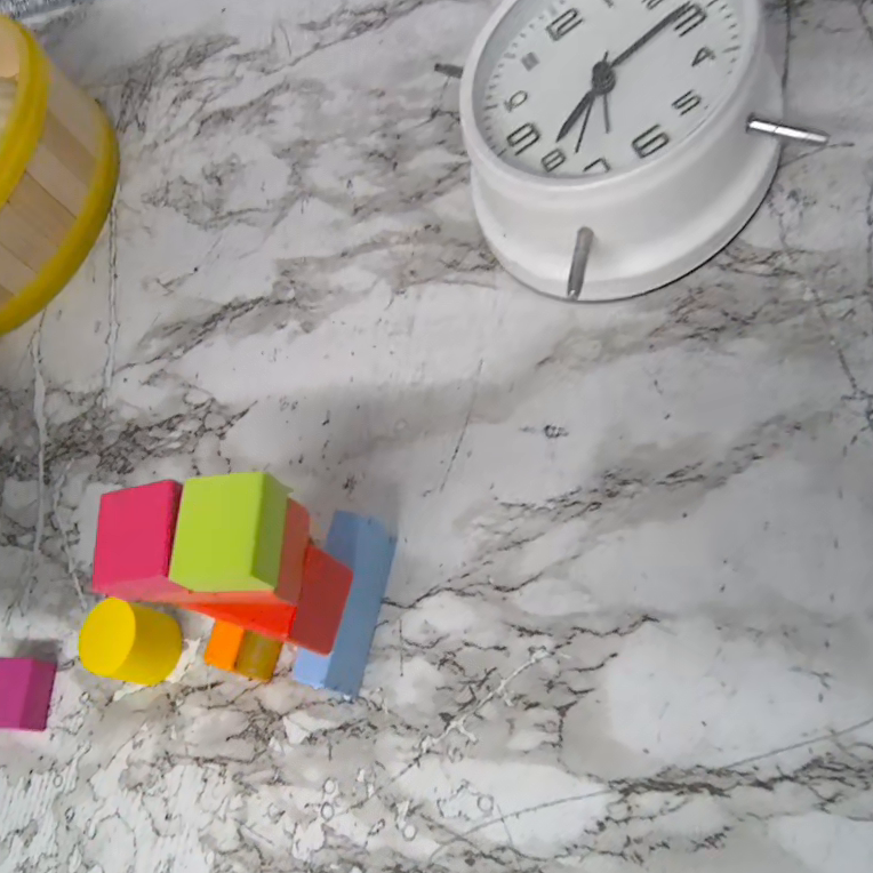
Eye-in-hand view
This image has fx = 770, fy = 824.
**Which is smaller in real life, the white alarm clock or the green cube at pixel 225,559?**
green cube

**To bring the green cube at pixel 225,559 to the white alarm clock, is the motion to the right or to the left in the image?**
right

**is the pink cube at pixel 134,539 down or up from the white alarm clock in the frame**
down

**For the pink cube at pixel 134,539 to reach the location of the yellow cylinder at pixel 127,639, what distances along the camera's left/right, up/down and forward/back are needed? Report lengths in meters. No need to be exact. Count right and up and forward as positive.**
-0.02, -0.04, 0.07

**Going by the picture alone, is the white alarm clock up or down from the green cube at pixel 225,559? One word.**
up

